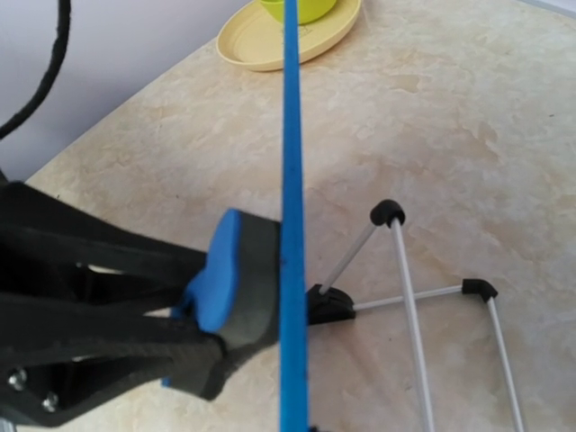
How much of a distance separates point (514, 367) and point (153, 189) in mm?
392

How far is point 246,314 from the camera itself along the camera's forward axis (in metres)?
0.12

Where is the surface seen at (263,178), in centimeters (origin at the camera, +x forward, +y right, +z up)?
(44.4, -2.0, 3.7)

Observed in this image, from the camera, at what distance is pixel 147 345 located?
123 millimetres

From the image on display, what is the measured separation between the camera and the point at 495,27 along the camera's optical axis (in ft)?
1.51

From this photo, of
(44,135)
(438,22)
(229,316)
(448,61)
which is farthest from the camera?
(44,135)

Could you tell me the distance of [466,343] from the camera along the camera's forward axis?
0.28 m

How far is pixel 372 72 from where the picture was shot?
48.4 centimetres

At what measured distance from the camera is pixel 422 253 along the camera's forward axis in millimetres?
337

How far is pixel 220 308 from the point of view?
117 millimetres

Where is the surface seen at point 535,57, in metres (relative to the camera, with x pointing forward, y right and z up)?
(0.414, 0.255, 0.161)

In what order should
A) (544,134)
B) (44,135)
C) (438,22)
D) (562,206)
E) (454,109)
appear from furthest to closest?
(44,135) → (438,22) → (454,109) → (544,134) → (562,206)

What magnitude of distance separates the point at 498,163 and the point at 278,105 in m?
0.25

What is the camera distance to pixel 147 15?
639 mm

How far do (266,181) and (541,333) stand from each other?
274 mm

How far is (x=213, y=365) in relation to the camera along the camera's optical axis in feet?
0.46

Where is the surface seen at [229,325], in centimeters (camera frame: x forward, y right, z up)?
(11.8, -1.4, -2.8)

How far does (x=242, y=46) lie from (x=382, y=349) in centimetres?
46.0

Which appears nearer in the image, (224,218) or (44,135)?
(224,218)

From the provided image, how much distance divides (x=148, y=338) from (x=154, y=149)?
45.1cm

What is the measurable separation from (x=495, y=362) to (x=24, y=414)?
263 millimetres

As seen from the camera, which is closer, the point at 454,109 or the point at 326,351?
the point at 326,351
